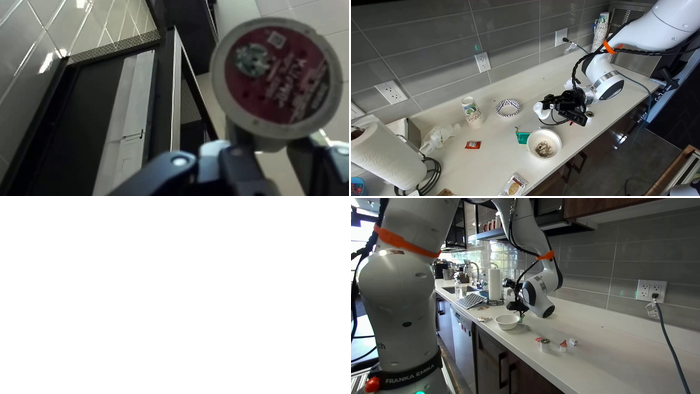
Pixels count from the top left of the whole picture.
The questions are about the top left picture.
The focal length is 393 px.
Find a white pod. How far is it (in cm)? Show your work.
Position in the image: (277, 77)
Edge pixels: (250, 20), (304, 136)
Size in pixels = √((304 − 250)² + (136 − 20)²) = 128 px
True size ≈ 4.5 cm
Distance = focal length × true size ÷ size in pixels = 393 × 4.5 ÷ 128 = 13.8 cm
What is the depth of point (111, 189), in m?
0.629
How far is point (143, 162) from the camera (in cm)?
65.0
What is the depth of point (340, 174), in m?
0.111
